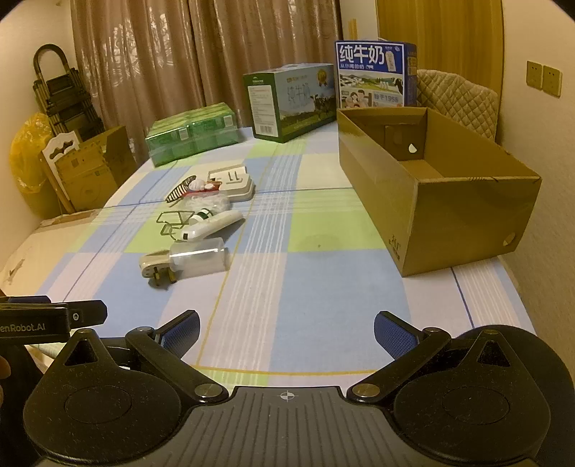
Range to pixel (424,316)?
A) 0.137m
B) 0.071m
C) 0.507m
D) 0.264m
D
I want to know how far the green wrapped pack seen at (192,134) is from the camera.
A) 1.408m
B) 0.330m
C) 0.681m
C
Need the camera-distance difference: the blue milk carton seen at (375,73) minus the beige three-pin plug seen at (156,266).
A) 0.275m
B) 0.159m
A
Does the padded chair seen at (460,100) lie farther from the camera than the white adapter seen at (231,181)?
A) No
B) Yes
B
